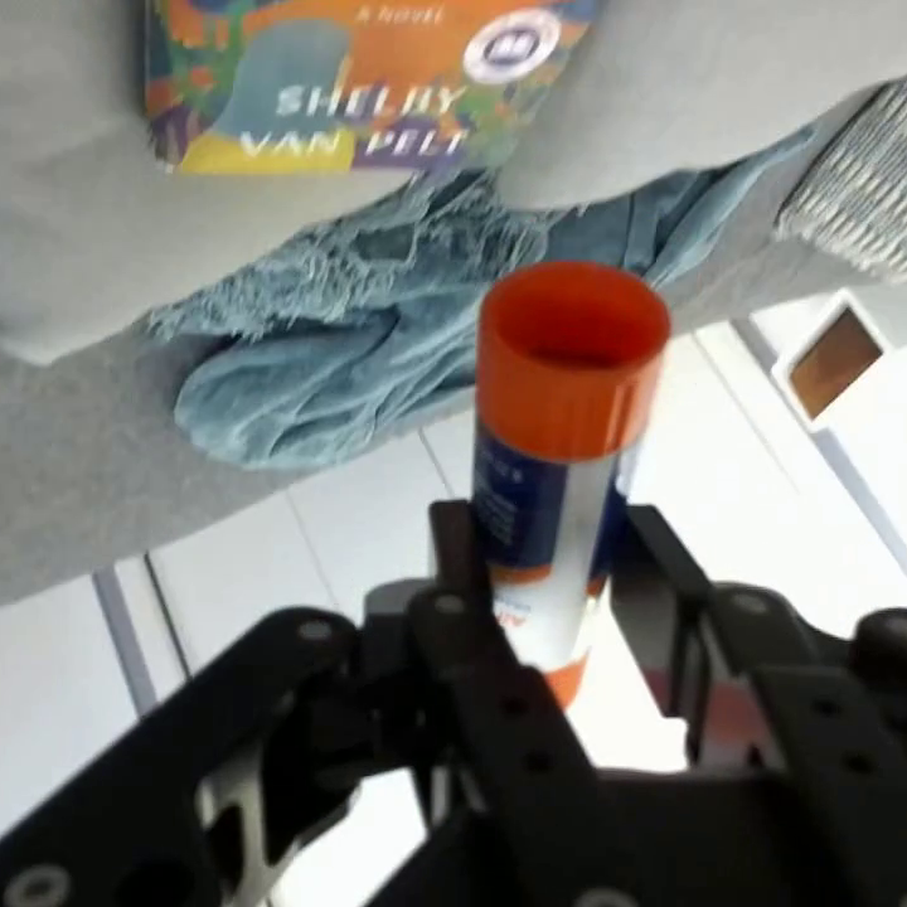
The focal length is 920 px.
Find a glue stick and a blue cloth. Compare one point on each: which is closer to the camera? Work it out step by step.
Glue stick: at (572, 316), depth ≈ 13.7 cm
Blue cloth: at (338, 338), depth ≈ 80.2 cm
Depths: 13.7 < 80.2
Closer to the camera: glue stick
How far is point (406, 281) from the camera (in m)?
0.712
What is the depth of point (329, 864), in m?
2.022
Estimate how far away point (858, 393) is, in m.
1.750
